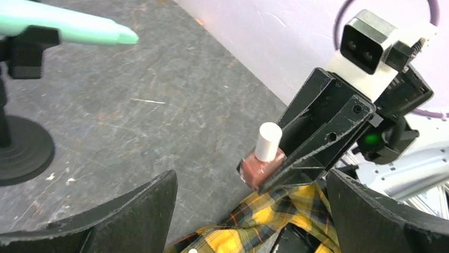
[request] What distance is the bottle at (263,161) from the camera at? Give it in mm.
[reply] 201
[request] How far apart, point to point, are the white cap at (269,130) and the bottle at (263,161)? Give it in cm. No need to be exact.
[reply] 3
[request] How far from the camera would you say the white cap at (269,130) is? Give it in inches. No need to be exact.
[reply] 7
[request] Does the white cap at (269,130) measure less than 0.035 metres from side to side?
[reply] Yep.
